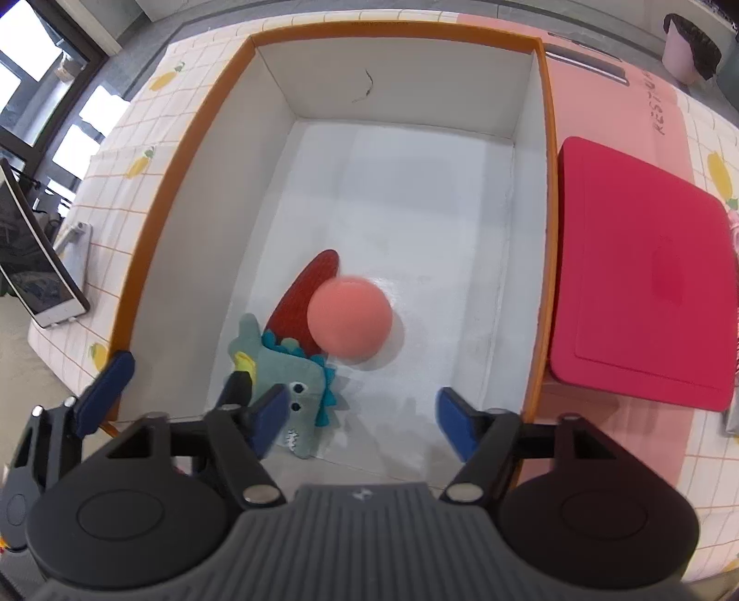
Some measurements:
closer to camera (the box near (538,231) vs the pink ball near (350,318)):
The box
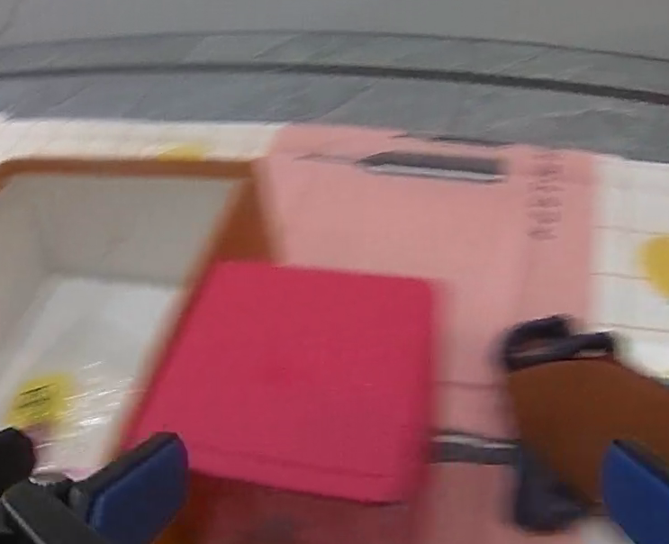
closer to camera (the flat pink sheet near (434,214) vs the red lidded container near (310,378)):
The red lidded container
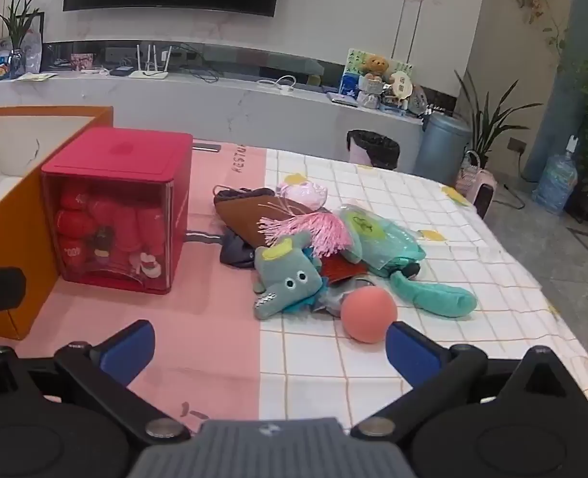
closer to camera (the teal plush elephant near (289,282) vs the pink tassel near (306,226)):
The teal plush elephant
